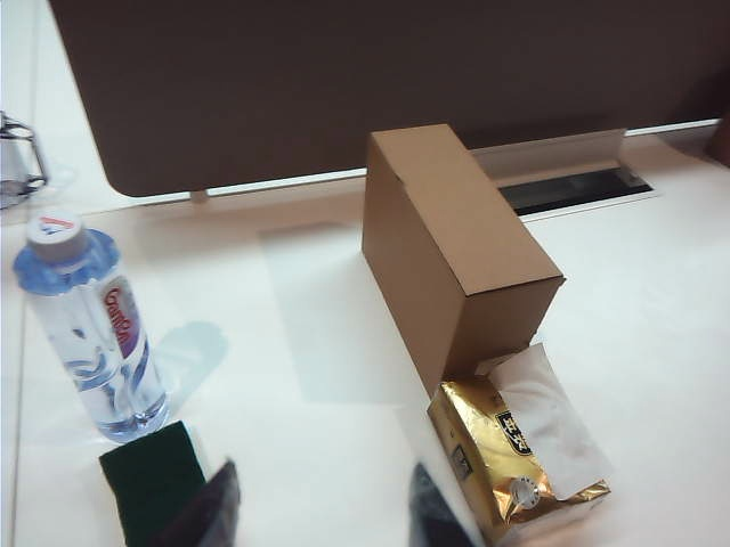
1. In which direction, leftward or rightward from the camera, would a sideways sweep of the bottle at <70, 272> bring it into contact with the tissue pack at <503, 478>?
rightward
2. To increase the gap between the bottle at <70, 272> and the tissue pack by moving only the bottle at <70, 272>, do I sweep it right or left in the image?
left
